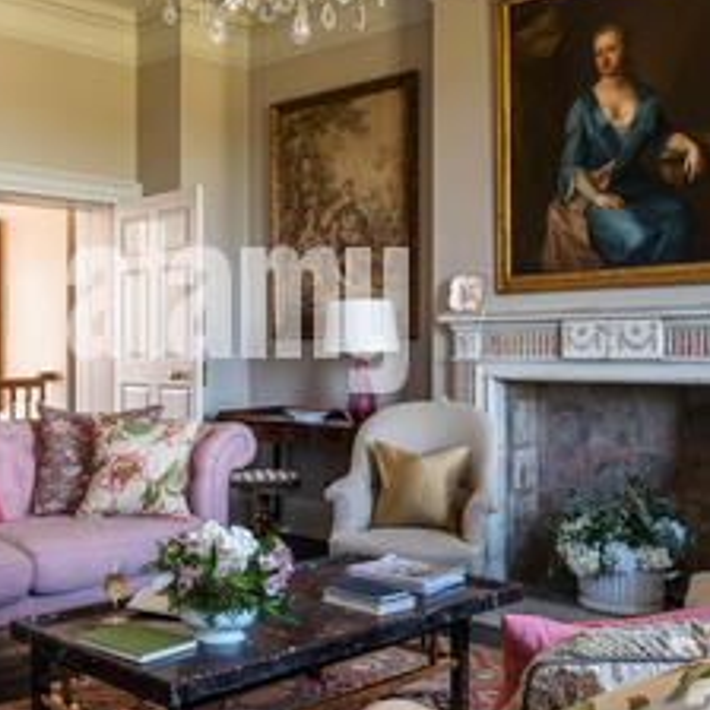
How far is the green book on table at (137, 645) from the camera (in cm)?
248.0
